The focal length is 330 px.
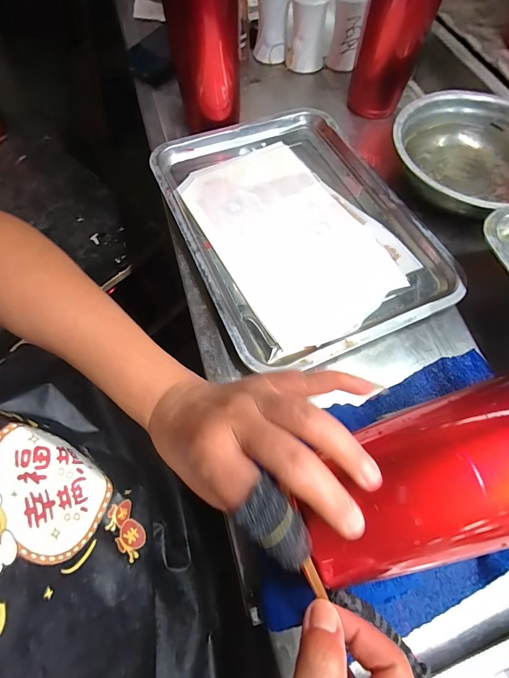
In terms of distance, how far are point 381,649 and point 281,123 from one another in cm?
54.2

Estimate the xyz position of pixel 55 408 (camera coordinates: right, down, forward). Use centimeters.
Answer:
(-17.4, 6.1, 28.9)

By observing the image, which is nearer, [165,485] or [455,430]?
[455,430]

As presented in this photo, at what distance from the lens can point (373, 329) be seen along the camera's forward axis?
1.057ft

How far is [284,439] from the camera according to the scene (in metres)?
0.17

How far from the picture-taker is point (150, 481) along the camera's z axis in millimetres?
301

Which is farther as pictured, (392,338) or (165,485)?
(392,338)

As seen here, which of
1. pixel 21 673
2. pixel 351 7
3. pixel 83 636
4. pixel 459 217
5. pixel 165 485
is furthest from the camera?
pixel 351 7

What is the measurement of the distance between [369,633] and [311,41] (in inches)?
27.40

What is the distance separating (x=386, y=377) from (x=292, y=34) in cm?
55.4

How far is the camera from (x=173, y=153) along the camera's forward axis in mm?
427

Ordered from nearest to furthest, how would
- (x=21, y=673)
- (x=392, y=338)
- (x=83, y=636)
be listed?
(x=21, y=673), (x=83, y=636), (x=392, y=338)

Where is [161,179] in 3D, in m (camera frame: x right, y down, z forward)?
(-0.110, -0.190, 0.394)

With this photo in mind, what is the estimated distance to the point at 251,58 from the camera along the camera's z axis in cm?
58.4

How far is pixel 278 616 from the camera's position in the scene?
0.679 ft

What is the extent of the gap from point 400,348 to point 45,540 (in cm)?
32.2

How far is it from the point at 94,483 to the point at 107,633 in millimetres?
83

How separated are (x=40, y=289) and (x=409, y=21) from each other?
0.52 meters

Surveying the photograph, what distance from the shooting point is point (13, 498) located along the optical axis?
178 mm

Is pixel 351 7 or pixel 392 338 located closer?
pixel 392 338

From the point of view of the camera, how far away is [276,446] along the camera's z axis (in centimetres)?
16.2

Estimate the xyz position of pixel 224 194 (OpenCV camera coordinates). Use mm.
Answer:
(-38, -180, 413)

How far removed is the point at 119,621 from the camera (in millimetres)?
196
